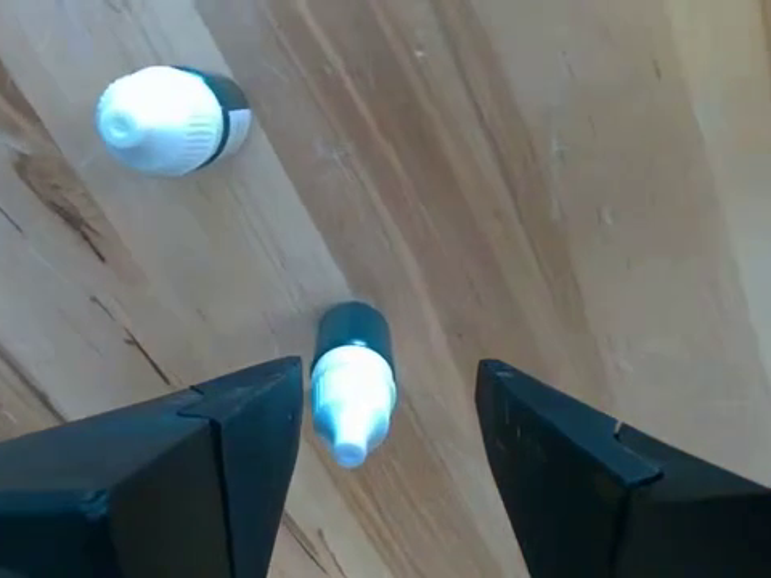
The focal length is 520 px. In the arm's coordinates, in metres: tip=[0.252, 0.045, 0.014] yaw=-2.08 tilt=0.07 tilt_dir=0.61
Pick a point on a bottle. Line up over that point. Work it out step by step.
Bottle: pixel (171, 111)
Going straight down, the gripper lands at: (397, 379)
Error right in the image ~ -0.039 m
Error up in the image ~ 0.053 m
Image right, in the arm's axes = (cos(yaw), sin(yaw)) = (cos(-2.08), sin(-2.08)) = (-0.487, -0.873)
Image up, in the arm's axes = (-sin(yaw), cos(yaw)) = (0.873, -0.487)
Move = error right * image right + error up * image up = -0.039 * (-0.487, -0.873) + 0.053 * (0.873, -0.487) = (0.065, 0.008) m
Target = tip + move = (0.252, 0.045) + (0.065, 0.008) = (0.317, 0.053) m
Distance to move = sqrt(0.065**2 + 0.008**2) = 0.065 m
Lined up already (within 0.02 m)? 0.065 >= 0.02, so no
